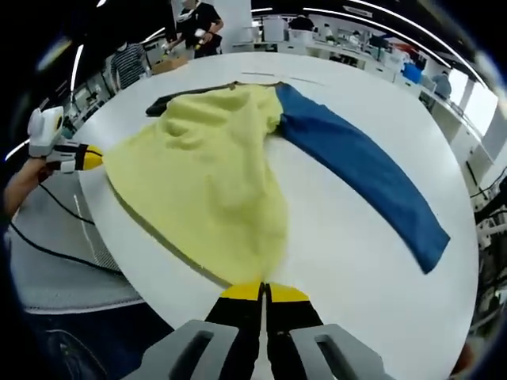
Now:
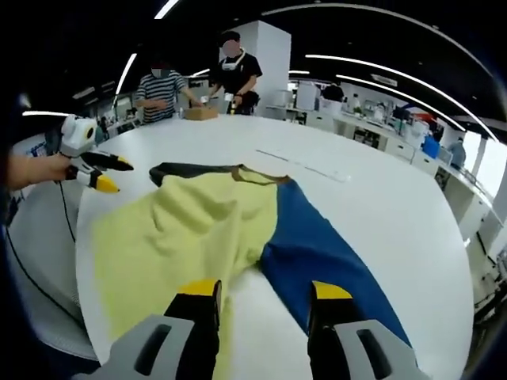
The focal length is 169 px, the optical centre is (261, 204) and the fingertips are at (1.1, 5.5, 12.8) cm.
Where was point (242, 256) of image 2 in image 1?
[266, 125]
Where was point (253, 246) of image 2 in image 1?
[272, 115]
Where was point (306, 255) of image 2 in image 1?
[316, 122]
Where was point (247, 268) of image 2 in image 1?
[269, 135]
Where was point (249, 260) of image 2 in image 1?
[271, 125]
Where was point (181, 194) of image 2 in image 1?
[194, 103]
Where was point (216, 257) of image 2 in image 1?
[244, 131]
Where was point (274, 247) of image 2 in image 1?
[289, 117]
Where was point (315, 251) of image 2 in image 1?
[322, 120]
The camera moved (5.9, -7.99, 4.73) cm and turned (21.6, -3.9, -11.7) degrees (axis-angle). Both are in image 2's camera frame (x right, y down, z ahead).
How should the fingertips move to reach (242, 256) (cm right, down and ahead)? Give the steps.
Same point in image 1: (266, 125)
Lens distortion: too large to triangulate
Depth by eye ≈ 19.2 cm
Right of the camera ≈ -2.2 cm
Down from the camera ≈ 6.1 cm
From the fingertips = (right, down, depth) - fingertips = (-2.2, 6.1, 19.2) - (1.1, 5.5, 12.8) = (-3.3, 0.6, 6.4) cm
Between the fingers? no
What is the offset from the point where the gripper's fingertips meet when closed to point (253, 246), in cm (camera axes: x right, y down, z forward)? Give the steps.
Same point in image 1: (272, 115)
Lens distortion: too large to triangulate
Depth by eye ≈ 20.8 cm
Right of the camera ≈ -1.0 cm
Down from the camera ≈ 5.4 cm
From the fingertips = (right, down, depth) - fingertips = (-1.0, 5.4, 20.8) - (1.1, 5.5, 12.8) = (-2.1, -0.1, 8.0) cm
Between the fingers? no
